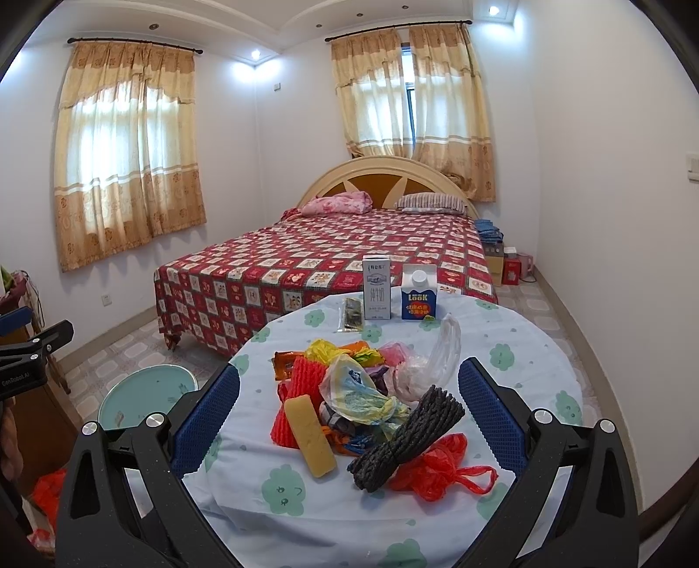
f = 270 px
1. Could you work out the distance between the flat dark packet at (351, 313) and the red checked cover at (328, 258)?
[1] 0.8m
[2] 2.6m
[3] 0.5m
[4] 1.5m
3
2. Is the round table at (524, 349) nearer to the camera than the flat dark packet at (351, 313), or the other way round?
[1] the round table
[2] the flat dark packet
1
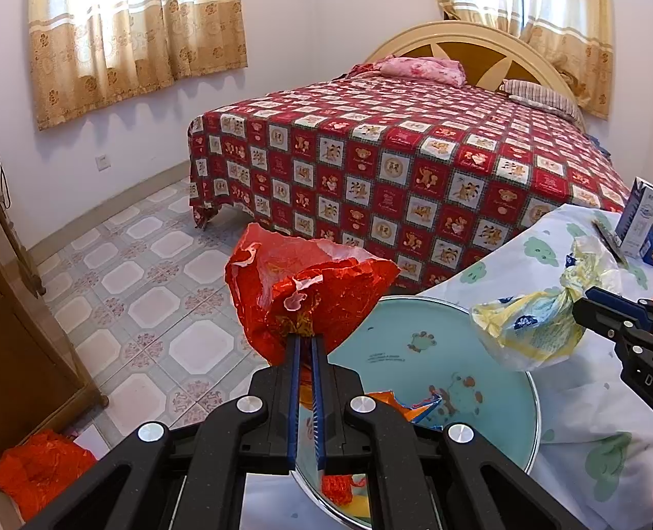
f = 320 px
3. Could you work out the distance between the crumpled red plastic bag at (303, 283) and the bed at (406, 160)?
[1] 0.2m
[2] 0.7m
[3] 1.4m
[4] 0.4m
2
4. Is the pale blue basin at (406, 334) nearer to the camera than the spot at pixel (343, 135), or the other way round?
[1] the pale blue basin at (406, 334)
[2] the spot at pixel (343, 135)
1
